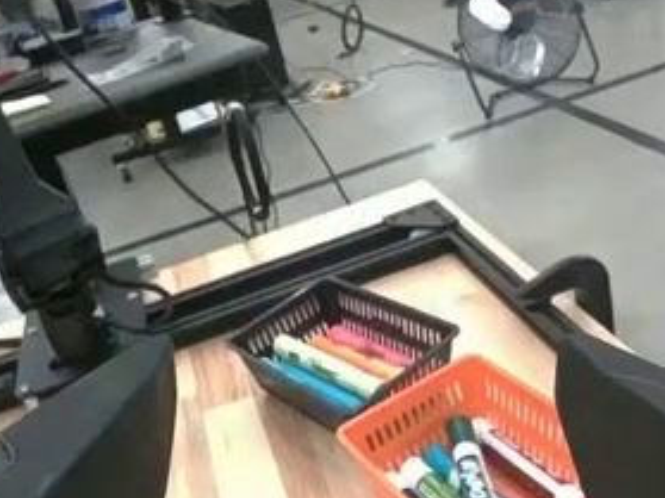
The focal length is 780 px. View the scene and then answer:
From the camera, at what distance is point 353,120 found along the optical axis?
3768 millimetres

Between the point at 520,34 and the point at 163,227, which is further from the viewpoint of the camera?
the point at 520,34

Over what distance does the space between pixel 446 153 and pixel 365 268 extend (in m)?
2.51

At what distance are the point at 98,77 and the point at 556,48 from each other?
2.73 m

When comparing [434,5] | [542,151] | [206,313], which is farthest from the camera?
[434,5]

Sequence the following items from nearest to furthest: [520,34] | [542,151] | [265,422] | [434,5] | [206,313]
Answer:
[265,422] → [206,313] → [542,151] → [520,34] → [434,5]

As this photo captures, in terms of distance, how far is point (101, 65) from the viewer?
4.157 ft

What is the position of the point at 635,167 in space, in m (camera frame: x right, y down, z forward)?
(1.039, -0.282, 2.713)

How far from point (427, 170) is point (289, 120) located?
109.6cm

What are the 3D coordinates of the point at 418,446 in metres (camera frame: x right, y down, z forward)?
(0.055, 0.129, 0.514)

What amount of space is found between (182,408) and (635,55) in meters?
3.46

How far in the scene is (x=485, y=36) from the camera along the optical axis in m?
3.56

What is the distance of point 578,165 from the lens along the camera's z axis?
2.83 meters

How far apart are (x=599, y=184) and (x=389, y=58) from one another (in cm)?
208.2

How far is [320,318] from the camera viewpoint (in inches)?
26.23

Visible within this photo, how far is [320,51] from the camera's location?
4.77 meters

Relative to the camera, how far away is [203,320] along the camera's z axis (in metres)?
0.72

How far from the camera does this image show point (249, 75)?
1158 millimetres

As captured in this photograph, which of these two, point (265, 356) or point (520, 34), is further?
point (520, 34)

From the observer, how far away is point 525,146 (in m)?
3.08

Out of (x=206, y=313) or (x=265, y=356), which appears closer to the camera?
(x=265, y=356)

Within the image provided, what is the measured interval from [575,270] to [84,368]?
43.4cm

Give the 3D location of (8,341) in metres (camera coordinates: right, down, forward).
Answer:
(-0.338, 0.096, 0.786)
